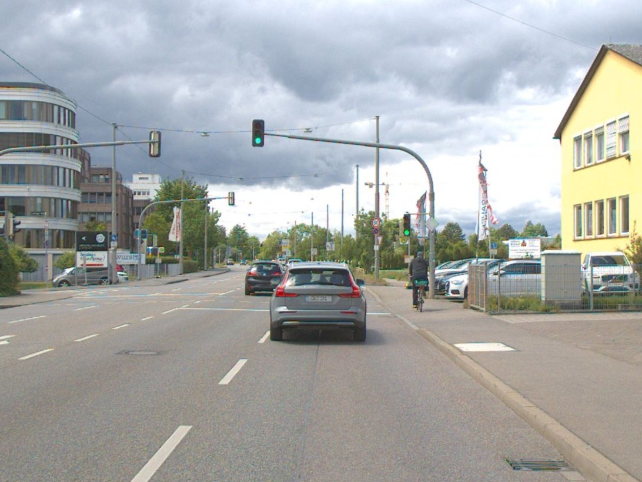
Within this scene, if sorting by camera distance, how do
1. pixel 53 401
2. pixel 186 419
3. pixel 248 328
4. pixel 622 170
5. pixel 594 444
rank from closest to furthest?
pixel 594 444, pixel 186 419, pixel 53 401, pixel 248 328, pixel 622 170

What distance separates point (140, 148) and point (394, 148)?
32.2 ft

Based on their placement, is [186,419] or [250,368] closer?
[186,419]

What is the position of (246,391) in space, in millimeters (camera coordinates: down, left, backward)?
(1754, 916, -11594)

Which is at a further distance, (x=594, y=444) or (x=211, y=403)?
(x=211, y=403)

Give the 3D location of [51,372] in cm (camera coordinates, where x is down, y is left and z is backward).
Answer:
(175, 377, -1338)

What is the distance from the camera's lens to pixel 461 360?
1421 centimetres

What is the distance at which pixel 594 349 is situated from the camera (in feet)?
51.0

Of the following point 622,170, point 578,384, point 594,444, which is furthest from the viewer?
point 622,170

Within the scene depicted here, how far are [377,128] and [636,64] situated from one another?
25.7 metres

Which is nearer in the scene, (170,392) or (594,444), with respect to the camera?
(594,444)

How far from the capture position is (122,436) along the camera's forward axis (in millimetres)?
8492

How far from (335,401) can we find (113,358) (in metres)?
5.86

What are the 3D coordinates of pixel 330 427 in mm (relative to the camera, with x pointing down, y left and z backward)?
(1700, -91, -9056)

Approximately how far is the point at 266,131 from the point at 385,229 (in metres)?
37.5

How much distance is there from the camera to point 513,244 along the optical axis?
6621cm

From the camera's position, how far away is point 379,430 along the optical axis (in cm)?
895

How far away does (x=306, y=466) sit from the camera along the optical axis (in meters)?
7.32

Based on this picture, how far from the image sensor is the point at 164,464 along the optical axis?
7.42 m

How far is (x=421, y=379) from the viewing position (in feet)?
42.3

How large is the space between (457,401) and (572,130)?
131ft

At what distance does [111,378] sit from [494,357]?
5.64 metres

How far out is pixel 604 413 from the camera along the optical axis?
30.1 ft
